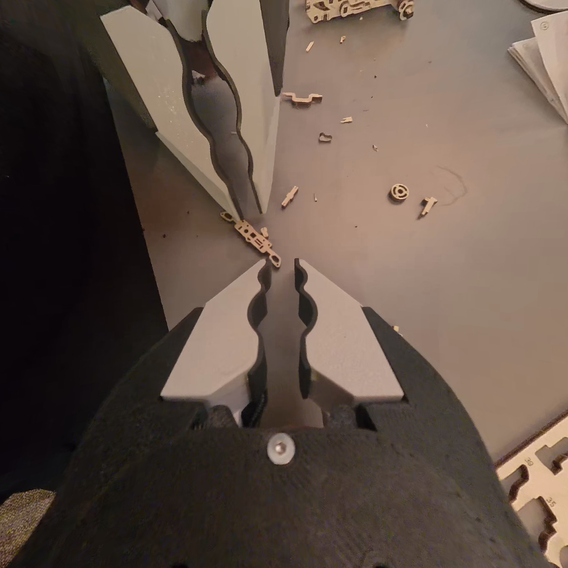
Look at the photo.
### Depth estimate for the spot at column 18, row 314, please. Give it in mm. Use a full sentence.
The estimated depth of the spot at column 18, row 314 from the camera is 148 mm.

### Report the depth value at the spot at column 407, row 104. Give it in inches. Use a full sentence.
The depth of the spot at column 407, row 104 is 7.7 in.

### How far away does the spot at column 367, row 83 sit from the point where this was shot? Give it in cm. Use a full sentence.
Relative to the camera, the spot at column 367, row 83 sits at a depth of 20.3 cm.

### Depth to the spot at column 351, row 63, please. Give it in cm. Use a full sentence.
From the lens, the spot at column 351, row 63 is about 20.9 cm away.

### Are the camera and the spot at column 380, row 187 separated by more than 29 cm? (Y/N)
N.

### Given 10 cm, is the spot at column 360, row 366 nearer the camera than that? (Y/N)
Y.

